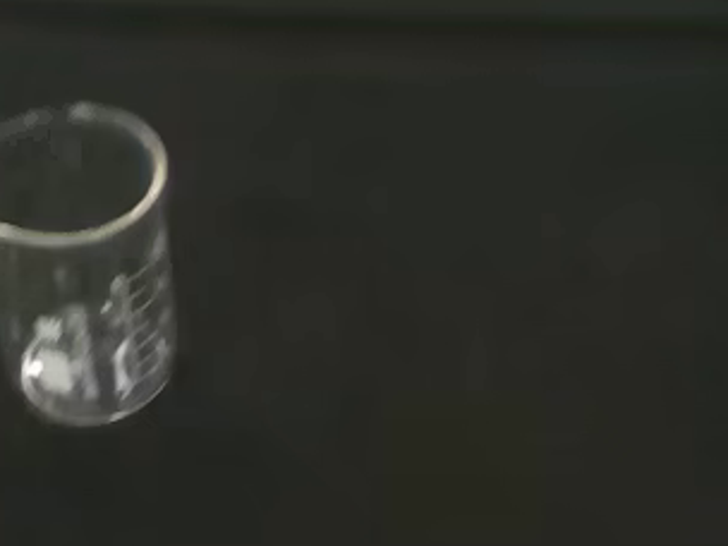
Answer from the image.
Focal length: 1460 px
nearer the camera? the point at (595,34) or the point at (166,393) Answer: point at (166,393)
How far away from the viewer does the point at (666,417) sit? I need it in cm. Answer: 53.5
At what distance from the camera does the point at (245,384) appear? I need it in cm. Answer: 53.4
